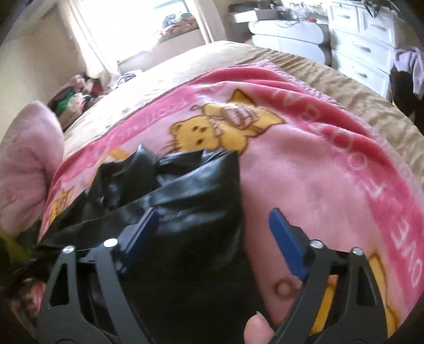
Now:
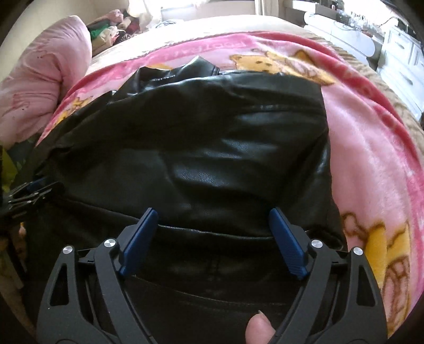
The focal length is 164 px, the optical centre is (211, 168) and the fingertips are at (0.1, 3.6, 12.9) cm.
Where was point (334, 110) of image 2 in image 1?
[269, 167]
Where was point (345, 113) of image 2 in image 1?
[284, 164]
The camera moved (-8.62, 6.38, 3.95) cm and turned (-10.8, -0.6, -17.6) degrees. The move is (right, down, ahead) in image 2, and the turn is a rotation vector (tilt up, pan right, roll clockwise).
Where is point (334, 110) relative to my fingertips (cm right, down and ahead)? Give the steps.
Same point in image 1: (269, 167)
Lens distortion: too large to triangulate
Depth by eye ≈ 16.6 cm
Right of the camera ≈ 16.7 cm
Down from the camera ≈ -7.9 cm
Offset = (right, down, depth) - fingertips = (16.7, -7.9, 16.6) - (0.1, 3.6, 12.9) = (16.6, -11.5, 3.7) cm
Between the fingers? no
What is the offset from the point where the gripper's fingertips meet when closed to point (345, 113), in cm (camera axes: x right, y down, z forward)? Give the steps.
Same point in image 1: (284, 164)
Lens distortion: too large to triangulate
Depth by eye ≈ 16.0 cm
Right of the camera ≈ 18.7 cm
Down from the camera ≈ -7.7 cm
Offset = (right, down, depth) - fingertips = (18.7, -7.7, 16.0) - (0.1, 3.6, 12.9) = (18.6, -11.3, 3.1) cm
Between the fingers? no
